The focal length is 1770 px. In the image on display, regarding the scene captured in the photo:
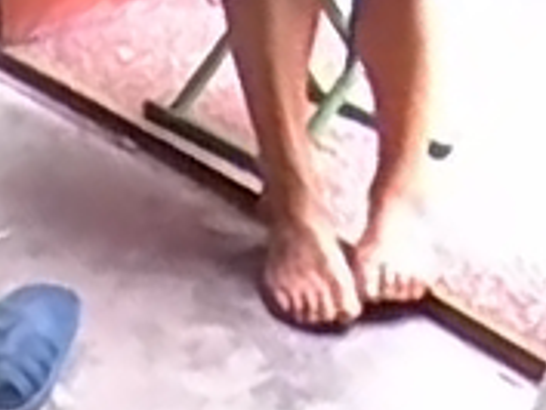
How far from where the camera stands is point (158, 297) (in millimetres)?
1785

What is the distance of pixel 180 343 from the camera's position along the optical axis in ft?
5.635

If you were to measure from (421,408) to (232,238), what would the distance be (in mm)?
383

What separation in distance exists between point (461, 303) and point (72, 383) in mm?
442

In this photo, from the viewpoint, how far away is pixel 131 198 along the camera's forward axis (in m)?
2.078

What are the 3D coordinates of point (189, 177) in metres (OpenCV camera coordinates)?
(-0.099, -0.033, 2.108)

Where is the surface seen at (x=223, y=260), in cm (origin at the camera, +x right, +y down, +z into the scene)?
(-5.4, 6.1, 193.3)

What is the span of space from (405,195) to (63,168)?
0.474 metres

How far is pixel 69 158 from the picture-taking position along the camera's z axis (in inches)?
84.38

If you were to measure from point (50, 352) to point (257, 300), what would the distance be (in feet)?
0.788

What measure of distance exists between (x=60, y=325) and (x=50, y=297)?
3.3 centimetres

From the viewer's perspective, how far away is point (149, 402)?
1.632m

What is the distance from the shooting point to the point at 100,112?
2.254 meters

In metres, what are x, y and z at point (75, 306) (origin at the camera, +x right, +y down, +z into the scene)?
(-0.191, 0.098, 1.717)

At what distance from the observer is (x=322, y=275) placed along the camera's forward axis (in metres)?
1.768

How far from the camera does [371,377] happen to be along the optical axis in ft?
5.582

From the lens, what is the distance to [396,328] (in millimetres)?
1779
